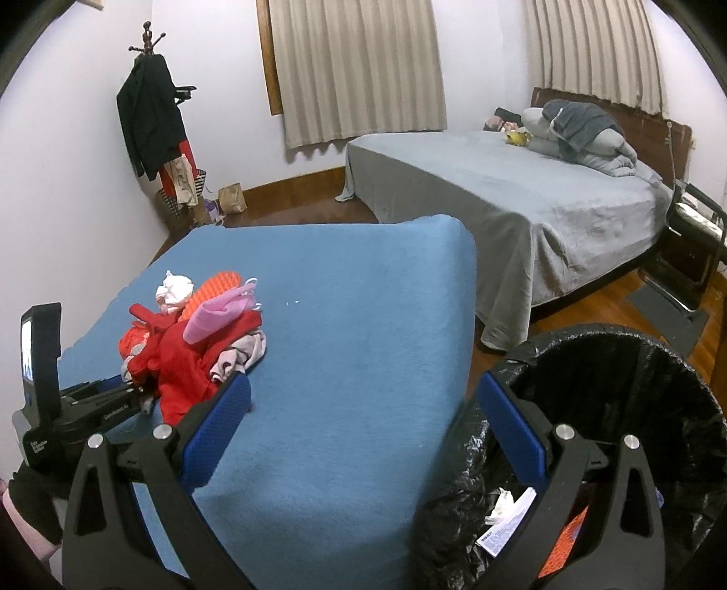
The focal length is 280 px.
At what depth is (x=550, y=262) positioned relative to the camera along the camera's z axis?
66.6 centimetres

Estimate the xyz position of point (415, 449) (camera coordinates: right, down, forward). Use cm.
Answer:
(3.5, 10.5, 17.0)

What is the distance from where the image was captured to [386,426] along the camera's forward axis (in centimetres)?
18.7

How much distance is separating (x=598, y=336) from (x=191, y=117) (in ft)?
8.98

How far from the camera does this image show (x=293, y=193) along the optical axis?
2.35 metres

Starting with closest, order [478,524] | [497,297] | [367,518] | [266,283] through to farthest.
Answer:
[478,524] → [367,518] → [266,283] → [497,297]

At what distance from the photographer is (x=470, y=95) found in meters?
2.21

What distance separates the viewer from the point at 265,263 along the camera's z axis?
392 millimetres

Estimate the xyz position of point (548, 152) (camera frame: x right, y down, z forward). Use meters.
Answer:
(1.139, -0.901, 1.280)

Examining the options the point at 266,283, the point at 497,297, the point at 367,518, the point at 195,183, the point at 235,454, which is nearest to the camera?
the point at 367,518

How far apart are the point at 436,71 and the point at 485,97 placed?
2.269 feet

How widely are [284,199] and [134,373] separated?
95.50 inches

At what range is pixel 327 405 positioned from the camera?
20.6cm

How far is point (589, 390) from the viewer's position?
0.670 ft

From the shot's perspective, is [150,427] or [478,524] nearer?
[478,524]

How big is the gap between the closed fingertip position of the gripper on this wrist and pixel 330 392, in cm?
9.9

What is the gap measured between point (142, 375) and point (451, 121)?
3091mm

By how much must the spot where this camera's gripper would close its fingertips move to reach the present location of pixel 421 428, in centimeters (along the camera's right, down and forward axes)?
(4.0, 5.8, 5.2)

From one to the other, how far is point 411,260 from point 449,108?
279.3 centimetres

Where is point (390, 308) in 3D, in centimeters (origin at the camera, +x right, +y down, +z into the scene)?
(2.7, 1.1, 28.7)

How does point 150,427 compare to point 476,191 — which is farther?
point 476,191

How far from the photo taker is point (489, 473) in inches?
5.54

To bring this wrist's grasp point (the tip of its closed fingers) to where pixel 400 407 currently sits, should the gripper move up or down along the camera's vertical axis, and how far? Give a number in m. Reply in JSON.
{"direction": "down", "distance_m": 0.046}

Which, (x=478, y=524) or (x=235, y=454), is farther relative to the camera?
(x=235, y=454)

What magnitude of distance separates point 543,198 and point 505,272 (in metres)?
0.25

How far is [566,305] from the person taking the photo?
910mm

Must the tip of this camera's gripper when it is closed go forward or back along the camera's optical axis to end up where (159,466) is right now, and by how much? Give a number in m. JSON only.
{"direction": "back", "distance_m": 0.083}
